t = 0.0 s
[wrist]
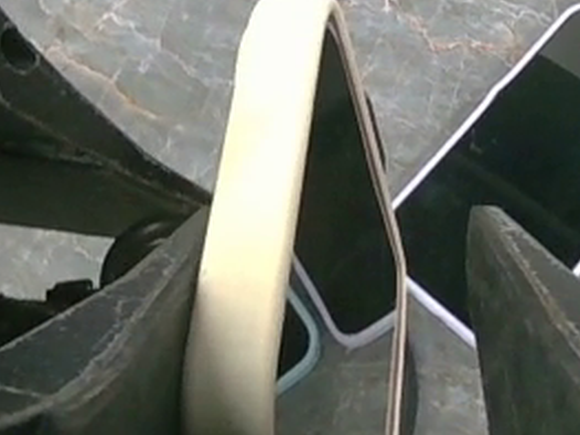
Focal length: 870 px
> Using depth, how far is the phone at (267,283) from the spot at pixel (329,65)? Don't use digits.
Four centimetres
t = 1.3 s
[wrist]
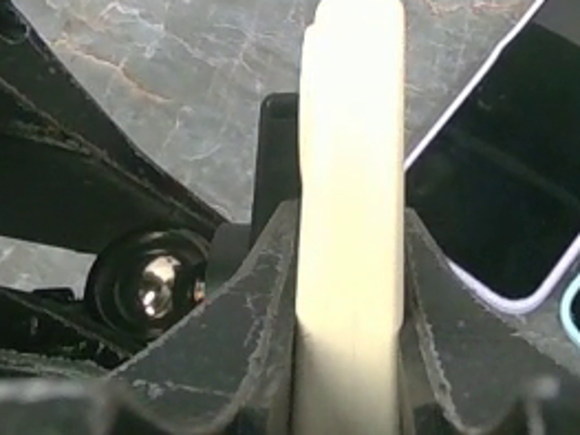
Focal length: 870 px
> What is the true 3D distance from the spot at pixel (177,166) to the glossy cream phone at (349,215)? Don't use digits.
Twenty-nine centimetres
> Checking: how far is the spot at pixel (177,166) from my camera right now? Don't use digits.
Thirty-eight centimetres
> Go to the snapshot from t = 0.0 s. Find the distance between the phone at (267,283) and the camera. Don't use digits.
Eleven centimetres
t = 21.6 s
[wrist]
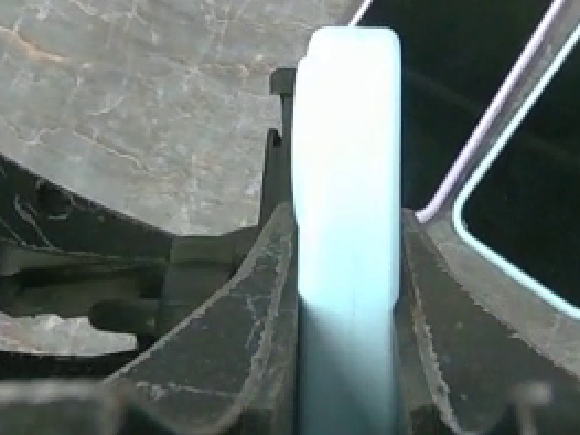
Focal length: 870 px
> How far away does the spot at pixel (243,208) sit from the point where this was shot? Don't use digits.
Thirty-eight centimetres
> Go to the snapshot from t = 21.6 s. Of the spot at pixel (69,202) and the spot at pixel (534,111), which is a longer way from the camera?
The spot at pixel (534,111)
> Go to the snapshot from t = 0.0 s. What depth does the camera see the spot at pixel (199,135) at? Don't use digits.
Thirty-nine centimetres
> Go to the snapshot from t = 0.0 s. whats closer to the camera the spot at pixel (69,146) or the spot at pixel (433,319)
The spot at pixel (69,146)
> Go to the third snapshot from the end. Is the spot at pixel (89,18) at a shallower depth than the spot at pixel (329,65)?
No
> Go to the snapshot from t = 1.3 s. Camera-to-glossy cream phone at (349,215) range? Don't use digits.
Ten centimetres
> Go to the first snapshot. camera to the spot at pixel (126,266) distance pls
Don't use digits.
Nineteen centimetres
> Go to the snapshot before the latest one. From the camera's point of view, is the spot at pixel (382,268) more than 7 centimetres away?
Yes
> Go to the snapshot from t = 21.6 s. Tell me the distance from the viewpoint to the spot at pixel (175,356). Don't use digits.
Nine centimetres
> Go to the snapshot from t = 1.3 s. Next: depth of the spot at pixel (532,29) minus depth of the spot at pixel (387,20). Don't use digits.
Twenty-four centimetres
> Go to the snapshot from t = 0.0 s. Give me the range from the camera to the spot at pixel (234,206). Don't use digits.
Twelve centimetres
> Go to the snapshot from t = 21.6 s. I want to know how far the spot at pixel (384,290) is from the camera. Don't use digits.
Eleven centimetres
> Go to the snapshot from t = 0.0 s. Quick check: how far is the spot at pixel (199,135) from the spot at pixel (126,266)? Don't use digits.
Twenty-one centimetres
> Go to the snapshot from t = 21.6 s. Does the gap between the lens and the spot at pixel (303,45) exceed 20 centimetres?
Yes
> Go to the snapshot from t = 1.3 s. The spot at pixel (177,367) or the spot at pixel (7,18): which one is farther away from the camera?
The spot at pixel (7,18)
